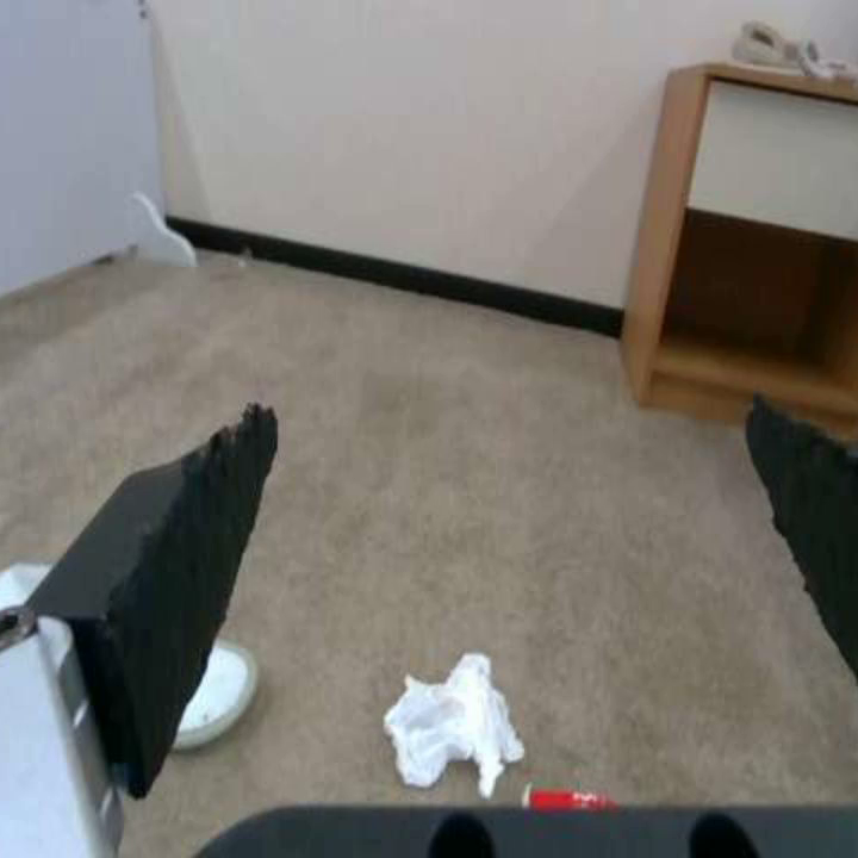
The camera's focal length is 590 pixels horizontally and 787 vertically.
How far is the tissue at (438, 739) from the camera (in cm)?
48.3
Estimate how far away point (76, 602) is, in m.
0.067
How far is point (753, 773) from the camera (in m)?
0.509
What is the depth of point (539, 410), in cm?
100.8
